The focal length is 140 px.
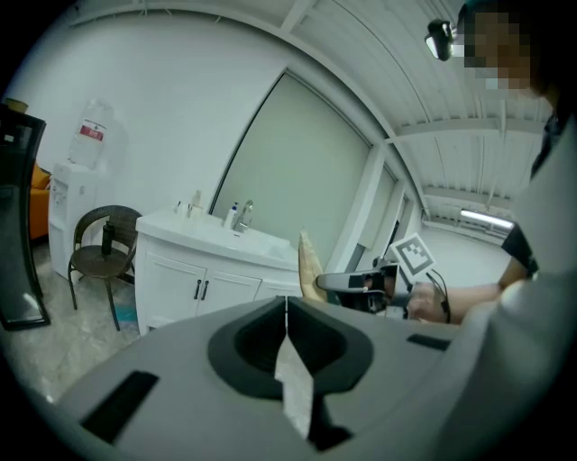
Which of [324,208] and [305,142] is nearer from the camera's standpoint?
[305,142]

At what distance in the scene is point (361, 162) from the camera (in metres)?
1.678

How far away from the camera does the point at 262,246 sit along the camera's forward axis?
1.044 meters

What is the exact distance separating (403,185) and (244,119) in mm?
2832

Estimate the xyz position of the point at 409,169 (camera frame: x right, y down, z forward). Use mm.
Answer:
(2196, -1103, 1857)

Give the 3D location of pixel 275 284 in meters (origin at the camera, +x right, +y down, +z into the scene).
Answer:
(-0.074, 0.307, 0.740)

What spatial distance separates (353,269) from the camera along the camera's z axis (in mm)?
2445

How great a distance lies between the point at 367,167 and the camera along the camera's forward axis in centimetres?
169.9

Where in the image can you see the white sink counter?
(181, 230)

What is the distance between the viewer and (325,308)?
3.28 inches

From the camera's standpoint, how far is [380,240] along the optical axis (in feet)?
7.347

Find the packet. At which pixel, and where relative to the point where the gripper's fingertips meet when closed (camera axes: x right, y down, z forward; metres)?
[310,266], offset (0.030, 0.011, 0.121)

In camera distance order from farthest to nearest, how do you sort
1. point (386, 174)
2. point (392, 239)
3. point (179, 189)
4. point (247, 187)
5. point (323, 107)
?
point (392, 239) > point (386, 174) > point (323, 107) > point (247, 187) > point (179, 189)

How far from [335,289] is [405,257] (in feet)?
0.382

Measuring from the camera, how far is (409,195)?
8.087ft

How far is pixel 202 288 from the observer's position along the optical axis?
1.864 ft

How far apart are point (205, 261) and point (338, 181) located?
63.07 inches

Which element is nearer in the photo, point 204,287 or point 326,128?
point 204,287

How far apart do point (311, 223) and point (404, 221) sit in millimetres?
2695
